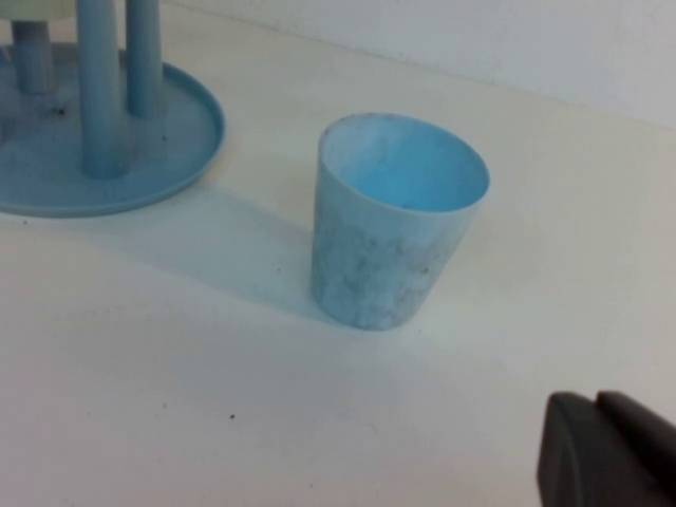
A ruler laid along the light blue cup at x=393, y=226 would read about 10.5cm.
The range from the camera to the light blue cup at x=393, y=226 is 26.6cm.
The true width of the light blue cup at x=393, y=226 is 6.9cm.
